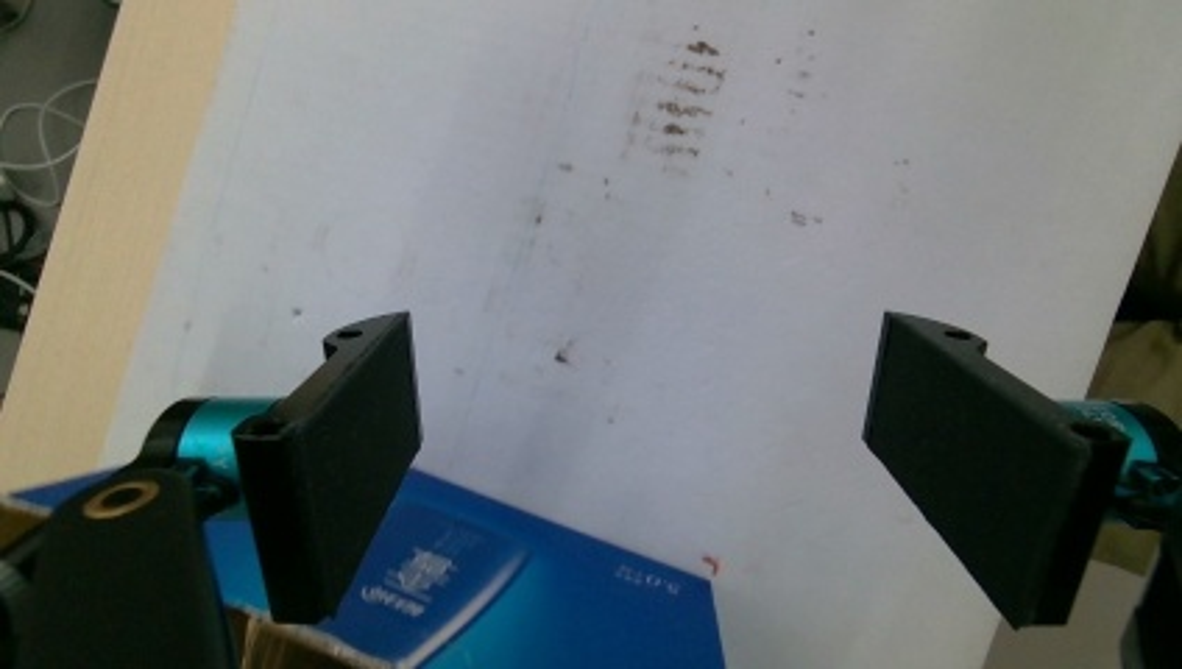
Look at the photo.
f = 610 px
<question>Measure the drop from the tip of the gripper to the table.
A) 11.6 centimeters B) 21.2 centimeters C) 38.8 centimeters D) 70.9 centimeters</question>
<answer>B)</answer>
